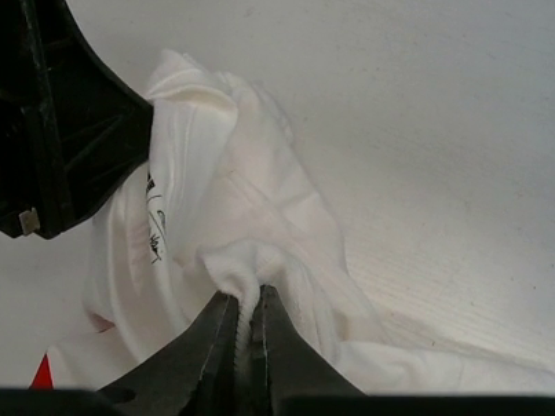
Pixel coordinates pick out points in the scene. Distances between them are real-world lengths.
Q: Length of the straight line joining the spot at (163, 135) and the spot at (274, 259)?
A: Roughly 9.1 centimetres
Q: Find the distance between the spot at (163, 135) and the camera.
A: Roughly 22.7 centimetres
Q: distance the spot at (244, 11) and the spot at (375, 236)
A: Roughly 18.1 centimetres
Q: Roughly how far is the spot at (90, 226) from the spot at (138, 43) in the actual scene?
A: Roughly 13.3 centimetres
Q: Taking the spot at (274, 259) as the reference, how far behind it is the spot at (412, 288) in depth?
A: Roughly 15.9 centimetres
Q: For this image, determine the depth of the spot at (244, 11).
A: Roughly 38.2 centimetres
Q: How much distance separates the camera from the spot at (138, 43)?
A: Roughly 38.2 centimetres
